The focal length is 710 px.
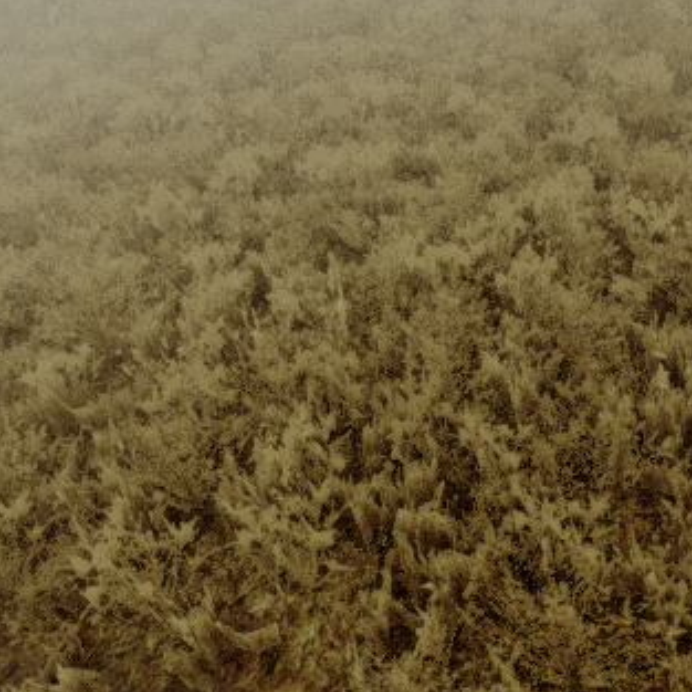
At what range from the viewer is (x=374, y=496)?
4.11 meters

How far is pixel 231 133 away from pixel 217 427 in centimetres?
542

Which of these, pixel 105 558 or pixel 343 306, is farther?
pixel 343 306

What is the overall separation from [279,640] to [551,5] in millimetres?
9922

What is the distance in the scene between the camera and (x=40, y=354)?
5.56 metres

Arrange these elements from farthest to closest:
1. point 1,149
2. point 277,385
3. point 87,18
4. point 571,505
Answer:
point 87,18 → point 1,149 → point 277,385 → point 571,505

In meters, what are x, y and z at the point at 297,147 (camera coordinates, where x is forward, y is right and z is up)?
(7.84, -0.52, 2.26)

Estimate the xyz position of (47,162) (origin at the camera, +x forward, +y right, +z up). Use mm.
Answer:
(9216, -3651, 2360)

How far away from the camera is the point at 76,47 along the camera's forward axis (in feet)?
43.6

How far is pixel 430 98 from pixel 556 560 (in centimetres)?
542

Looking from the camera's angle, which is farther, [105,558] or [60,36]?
[60,36]

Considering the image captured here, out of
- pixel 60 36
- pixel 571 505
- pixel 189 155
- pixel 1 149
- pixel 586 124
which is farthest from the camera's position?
pixel 60 36

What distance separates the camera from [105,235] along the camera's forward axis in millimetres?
6928

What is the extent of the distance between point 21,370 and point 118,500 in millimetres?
1657

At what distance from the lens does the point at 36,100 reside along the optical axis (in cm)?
1027

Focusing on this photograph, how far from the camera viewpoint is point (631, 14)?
9.07 meters

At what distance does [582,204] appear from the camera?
227 inches

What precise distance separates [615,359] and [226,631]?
263cm

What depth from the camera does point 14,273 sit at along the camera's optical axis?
671cm

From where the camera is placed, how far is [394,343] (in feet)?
16.8

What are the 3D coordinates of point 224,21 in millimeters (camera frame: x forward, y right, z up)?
(12649, -2194, 5986)

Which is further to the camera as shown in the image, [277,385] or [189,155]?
[189,155]

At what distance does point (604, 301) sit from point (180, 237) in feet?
12.7
